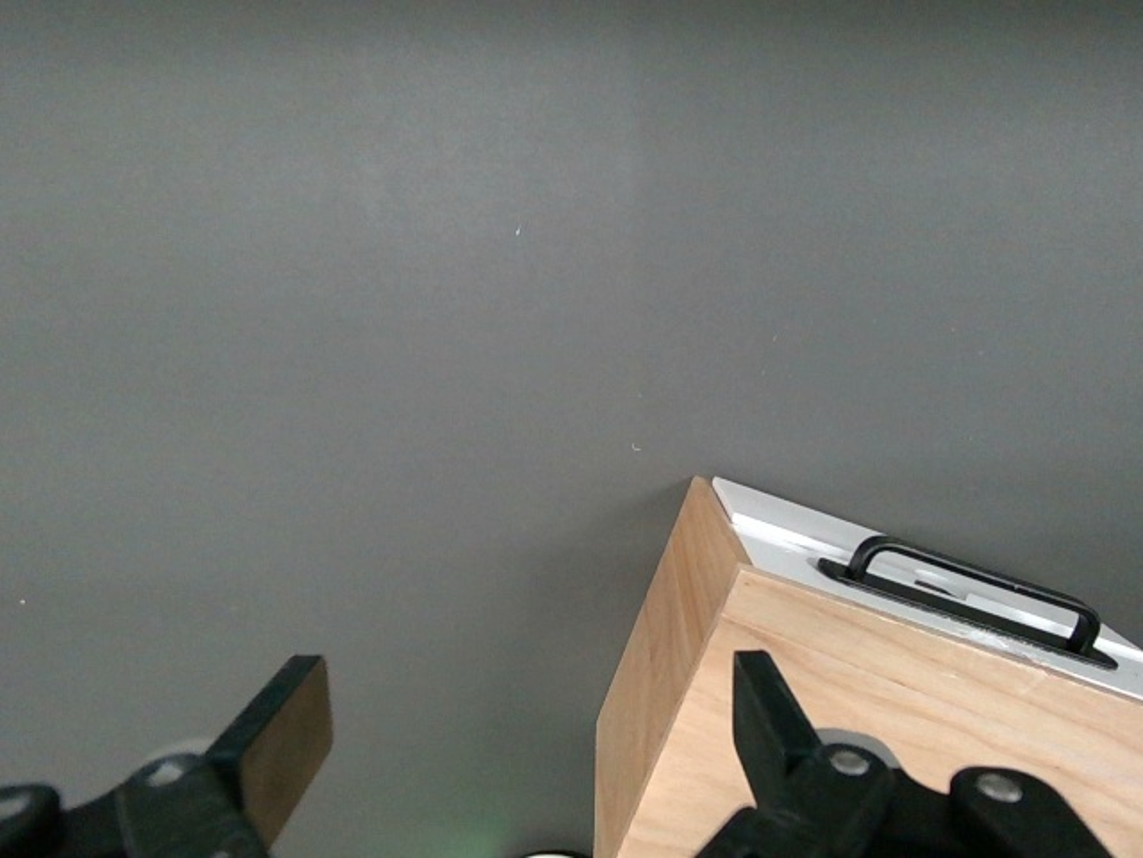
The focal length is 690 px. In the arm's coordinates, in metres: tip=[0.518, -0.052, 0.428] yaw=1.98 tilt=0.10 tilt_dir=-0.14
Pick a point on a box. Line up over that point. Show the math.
Box: at (859, 717)
Spot straight below the gripper: (591, 422)
Gap right in the image ≈ 0.164 m
Gap up in the image ≈ -0.146 m
Image right, in the arm's axes = (cos(yaw), sin(yaw)) = (cos(1.98), sin(1.98)) = (-0.398, 0.917)
Image up, in the arm's axes = (-sin(yaw), cos(yaw)) = (-0.917, -0.398)
Move = gap right × image right + gap up × image up = 0.164 × (-0.398, 0.917) + (-0.146) × (-0.917, -0.398) = (0.069, 0.208) m
New position = tip + move = (0.518, -0.052) + (0.069, 0.208) = (0.587, 0.156) m
Length of the move = √(0.069² + 0.208²) = 0.219 m
Lined up to begin with (within 0.02 m)? 0.219 ≥ 0.02, so no
